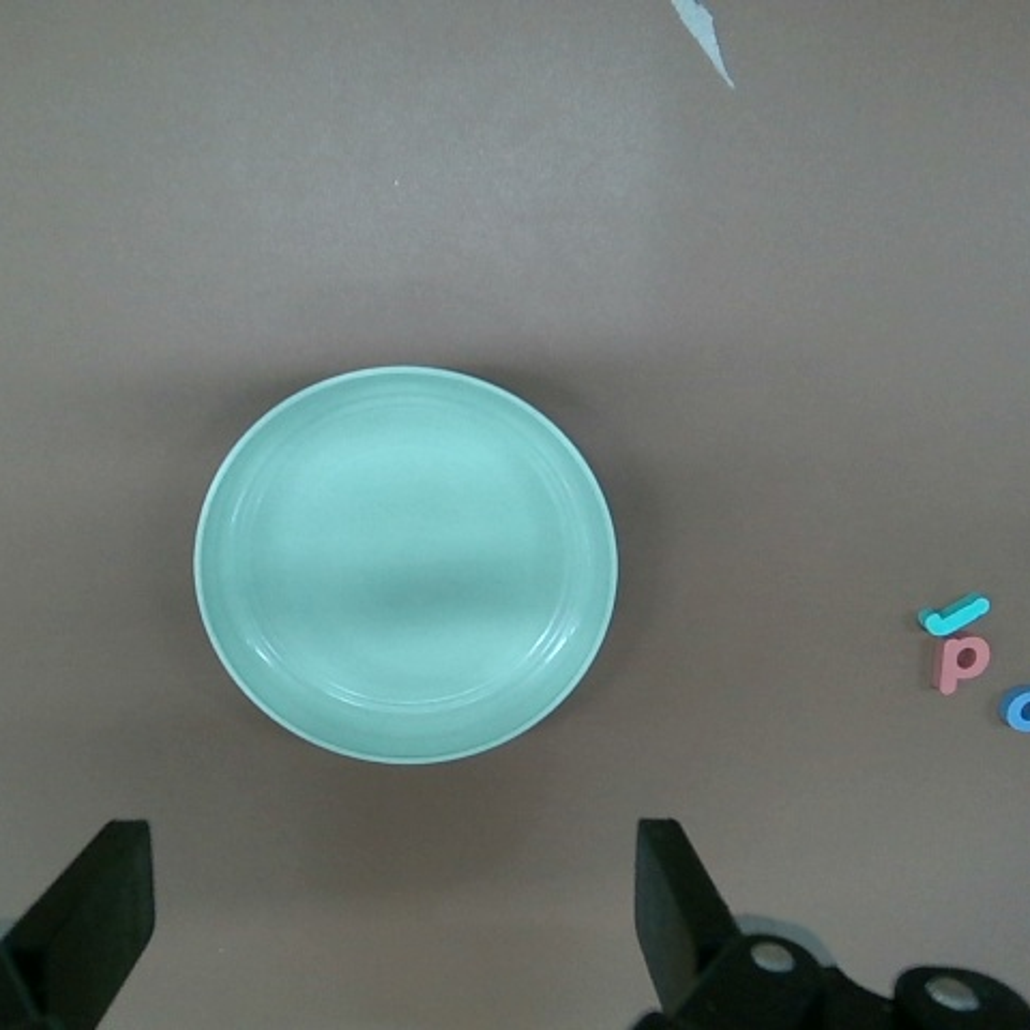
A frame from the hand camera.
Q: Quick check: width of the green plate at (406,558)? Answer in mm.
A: 196 mm
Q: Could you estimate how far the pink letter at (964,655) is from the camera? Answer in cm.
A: 43.5 cm
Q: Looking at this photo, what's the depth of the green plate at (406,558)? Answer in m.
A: 0.409 m
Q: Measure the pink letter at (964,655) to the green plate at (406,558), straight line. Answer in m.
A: 0.298 m
